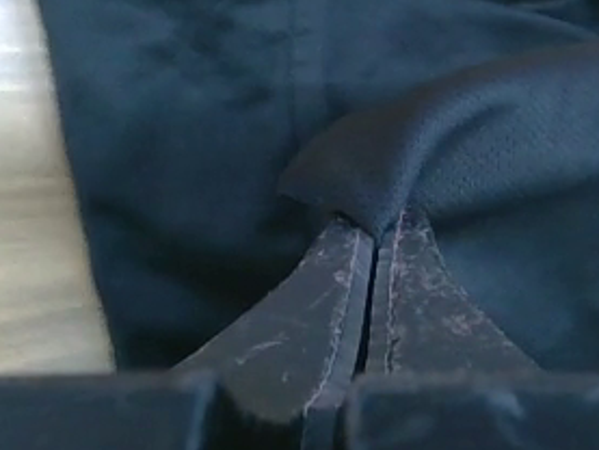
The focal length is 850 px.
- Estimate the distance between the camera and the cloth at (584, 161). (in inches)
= 6.7
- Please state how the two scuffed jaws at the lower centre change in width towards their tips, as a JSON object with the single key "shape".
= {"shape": "tapered, narrowing towards the tips"}
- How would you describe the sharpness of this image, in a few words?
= Somewhat soft and blurry.
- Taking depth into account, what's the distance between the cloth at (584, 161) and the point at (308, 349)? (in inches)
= 4.1
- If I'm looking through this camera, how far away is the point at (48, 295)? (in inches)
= 9.6
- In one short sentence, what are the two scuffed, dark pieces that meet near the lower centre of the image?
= They are the fingers of a gripper.
